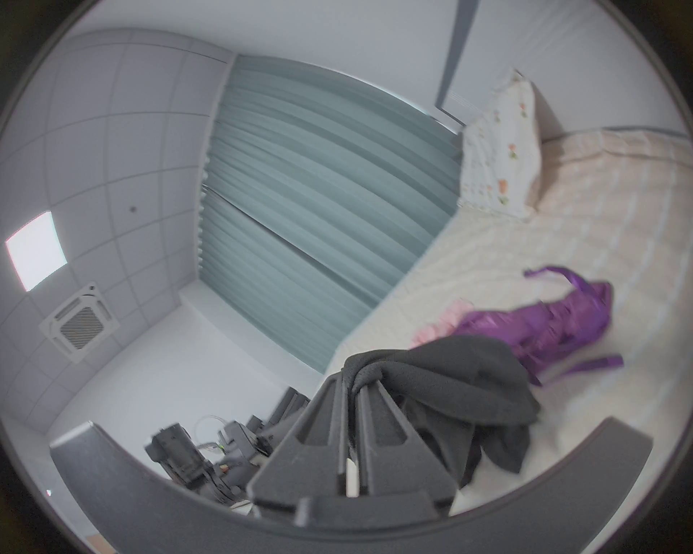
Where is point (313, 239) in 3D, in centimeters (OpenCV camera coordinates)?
(-30.7, -36.2, 176.5)

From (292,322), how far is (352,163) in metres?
2.051

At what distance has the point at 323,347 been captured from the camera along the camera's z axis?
252.4 cm

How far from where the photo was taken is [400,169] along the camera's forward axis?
4.129 feet

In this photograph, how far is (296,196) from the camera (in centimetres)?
161.0

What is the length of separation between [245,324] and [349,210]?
2.471 metres

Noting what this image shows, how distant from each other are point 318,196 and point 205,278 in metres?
2.602

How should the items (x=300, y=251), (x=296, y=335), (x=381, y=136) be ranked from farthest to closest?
(x=296, y=335) → (x=300, y=251) → (x=381, y=136)

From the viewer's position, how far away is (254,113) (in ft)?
4.287

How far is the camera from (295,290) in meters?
2.168

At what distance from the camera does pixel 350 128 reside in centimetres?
120.8

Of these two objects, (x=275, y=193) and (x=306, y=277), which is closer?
(x=275, y=193)

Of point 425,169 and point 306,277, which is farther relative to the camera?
point 306,277

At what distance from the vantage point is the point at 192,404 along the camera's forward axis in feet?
6.091

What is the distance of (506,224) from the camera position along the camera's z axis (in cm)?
46.0

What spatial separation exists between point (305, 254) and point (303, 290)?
0.462 meters

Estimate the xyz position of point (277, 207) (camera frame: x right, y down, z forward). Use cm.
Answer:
(-68.1, -68.7, 172.6)

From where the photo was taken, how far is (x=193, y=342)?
2421mm

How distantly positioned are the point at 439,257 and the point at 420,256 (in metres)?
0.650

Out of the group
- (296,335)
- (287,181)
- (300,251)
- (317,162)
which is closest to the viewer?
(317,162)

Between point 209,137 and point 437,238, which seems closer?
point 437,238

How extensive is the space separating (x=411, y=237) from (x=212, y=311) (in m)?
3.070

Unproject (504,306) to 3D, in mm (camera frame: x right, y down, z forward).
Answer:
(353, 65, 336)
